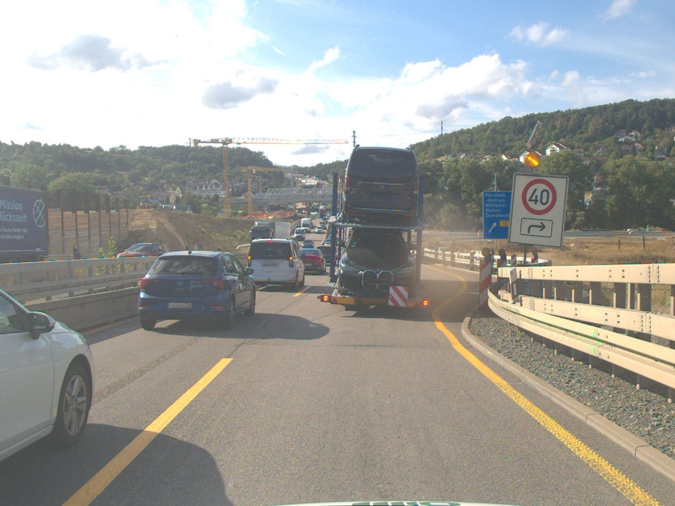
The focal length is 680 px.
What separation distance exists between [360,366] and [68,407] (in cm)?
452

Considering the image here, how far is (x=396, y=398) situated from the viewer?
23.2 ft

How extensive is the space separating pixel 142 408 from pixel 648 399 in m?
4.93

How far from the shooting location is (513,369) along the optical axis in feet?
28.7

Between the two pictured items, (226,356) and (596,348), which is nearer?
(596,348)

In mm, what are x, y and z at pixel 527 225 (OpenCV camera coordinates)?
(4473, -606, 15806)

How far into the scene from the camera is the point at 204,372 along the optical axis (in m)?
8.70

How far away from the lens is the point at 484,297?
16.0m

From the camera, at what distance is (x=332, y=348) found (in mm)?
10855

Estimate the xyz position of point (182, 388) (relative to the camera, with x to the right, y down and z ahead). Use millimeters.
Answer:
(-1745, 1457, 7782)

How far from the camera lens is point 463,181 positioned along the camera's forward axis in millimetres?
15962

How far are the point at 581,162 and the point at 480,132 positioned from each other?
93.8 inches

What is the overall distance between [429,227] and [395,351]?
19.8 feet

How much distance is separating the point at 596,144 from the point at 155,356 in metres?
10.7

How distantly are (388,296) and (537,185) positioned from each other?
4424 millimetres

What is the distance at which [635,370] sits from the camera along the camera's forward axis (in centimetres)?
630

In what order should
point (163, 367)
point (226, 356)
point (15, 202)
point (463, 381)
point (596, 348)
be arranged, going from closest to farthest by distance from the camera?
point (596, 348), point (463, 381), point (163, 367), point (226, 356), point (15, 202)

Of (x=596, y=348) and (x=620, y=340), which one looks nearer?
(x=620, y=340)

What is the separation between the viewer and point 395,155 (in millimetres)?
15862

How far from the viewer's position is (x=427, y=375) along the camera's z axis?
8.61m

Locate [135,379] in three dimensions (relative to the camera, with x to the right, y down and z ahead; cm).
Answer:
(-240, 144, 825)

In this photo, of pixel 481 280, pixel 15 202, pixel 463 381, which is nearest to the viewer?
pixel 463 381

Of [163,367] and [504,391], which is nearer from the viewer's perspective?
[504,391]
